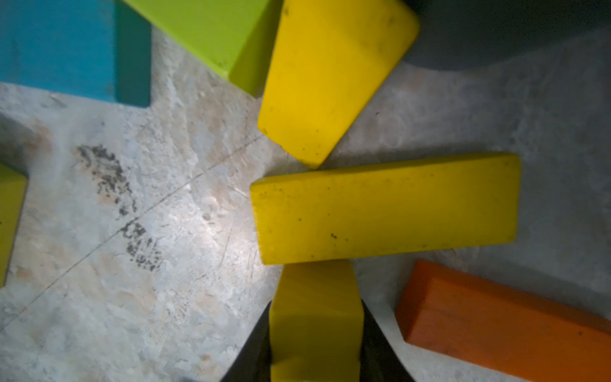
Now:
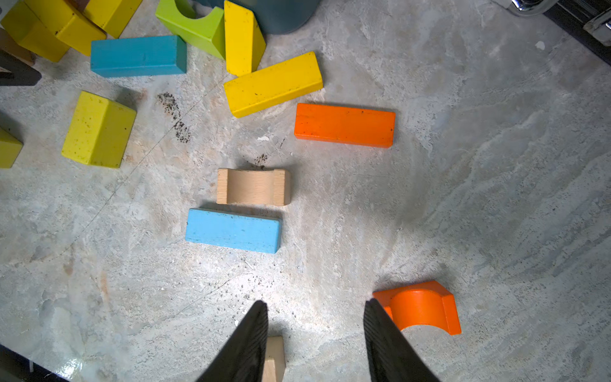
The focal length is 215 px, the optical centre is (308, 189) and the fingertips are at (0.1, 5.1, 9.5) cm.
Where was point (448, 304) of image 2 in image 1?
out of view
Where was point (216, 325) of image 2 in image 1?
out of view
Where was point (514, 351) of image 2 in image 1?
out of view
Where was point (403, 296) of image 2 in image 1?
out of view
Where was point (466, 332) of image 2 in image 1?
out of view
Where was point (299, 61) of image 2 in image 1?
[470, 177]
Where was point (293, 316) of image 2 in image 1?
out of view
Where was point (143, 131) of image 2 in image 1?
[49, 225]
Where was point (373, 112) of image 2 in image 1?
[603, 338]
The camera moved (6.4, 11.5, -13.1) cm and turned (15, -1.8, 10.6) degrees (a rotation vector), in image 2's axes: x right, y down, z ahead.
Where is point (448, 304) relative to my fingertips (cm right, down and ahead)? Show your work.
In image 1: out of view, so can't triangulate
Depth ≈ 17.1 cm
Right of the camera ≈ 11.2 cm
Down from the camera ≈ 8.5 cm
Offset = (right, down, depth) - fingertips = (11.2, 8.5, 17.1) - (0.1, 5.1, 9.5) = (11.1, 3.4, 7.6) cm
Would the fingertips close on that exact spot? no
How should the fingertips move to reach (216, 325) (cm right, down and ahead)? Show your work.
In image 1: out of view, so can't triangulate
Depth ≈ 20.9 cm
Right of the camera ≈ -9.0 cm
Down from the camera ≈ 12.4 cm
Offset = (right, down, depth) - fingertips = (-9.0, 12.4, 20.9) - (0.1, 5.1, 9.5) = (-9.1, 7.3, 11.4) cm
Would the fingertips close on that exact spot? no
